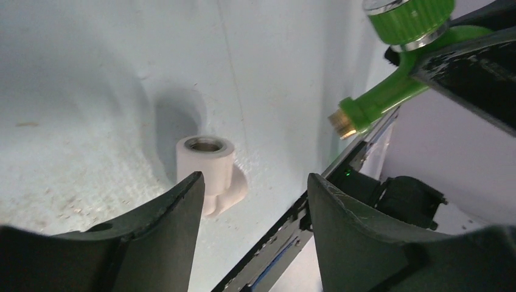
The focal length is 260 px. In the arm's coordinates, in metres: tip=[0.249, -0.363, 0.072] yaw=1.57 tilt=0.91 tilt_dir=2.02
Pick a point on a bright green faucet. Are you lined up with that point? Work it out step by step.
Bright green faucet: at (409, 21)
Going straight down, the gripper lands at: (225, 161)
Gap right in the image ≈ 0.065 m
Gap up in the image ≈ 0.079 m
Image right, in the arm's axes = (cos(yaw), sin(yaw)) = (cos(1.57), sin(1.57)) = (0.001, 1.000)
Image up, in the arm's axes = (-sin(yaw), cos(yaw)) = (-1.000, 0.001)
Move = gap right · image right + gap up · image up = 0.065 · (0.001, 1.000) + 0.079 · (-1.000, 0.001) = (-0.079, 0.065) m
New position = tip + move = (0.249, -0.363) + (-0.079, 0.065) = (0.170, -0.298) m
Length of the move = √((-0.079)² + 0.065²) = 0.102 m
Lined up (within 0.02 m)? 0.102 ≥ 0.02, so no
